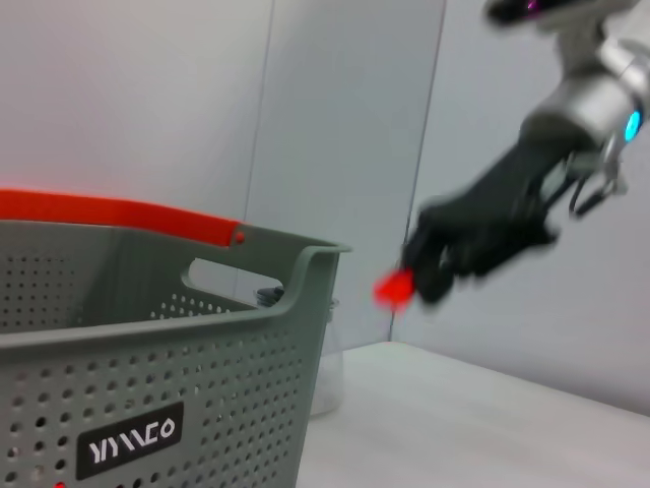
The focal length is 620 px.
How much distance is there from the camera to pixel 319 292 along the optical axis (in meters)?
0.399

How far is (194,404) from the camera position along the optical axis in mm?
316

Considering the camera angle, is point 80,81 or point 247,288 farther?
point 247,288

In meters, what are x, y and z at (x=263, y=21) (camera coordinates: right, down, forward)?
(-0.060, -0.247, 0.680)

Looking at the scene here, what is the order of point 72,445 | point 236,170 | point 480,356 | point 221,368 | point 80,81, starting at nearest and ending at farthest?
point 72,445 < point 221,368 < point 80,81 < point 236,170 < point 480,356

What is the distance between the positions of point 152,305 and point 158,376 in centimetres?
26.2

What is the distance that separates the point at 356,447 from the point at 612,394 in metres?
0.470

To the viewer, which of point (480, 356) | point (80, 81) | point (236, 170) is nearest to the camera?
point (80, 81)

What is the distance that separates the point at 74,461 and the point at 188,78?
43.0 cm

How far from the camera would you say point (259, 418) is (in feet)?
1.197

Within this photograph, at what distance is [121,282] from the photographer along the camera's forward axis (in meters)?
0.546

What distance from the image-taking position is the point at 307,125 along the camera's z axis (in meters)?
0.771

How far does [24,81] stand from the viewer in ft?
1.584

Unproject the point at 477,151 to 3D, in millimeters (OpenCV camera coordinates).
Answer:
(251, -152, 977)

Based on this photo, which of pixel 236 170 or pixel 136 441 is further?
pixel 236 170

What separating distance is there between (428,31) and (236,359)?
789 millimetres

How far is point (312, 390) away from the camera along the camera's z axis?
0.414 meters

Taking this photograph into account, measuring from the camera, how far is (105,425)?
274 mm

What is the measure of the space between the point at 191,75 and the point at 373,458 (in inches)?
15.81

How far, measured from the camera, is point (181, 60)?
0.598m

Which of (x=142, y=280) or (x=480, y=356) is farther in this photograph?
(x=480, y=356)

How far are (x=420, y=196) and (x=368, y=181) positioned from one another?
0.152 metres

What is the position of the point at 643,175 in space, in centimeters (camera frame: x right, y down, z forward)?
(44.5, -10.0, 85.6)
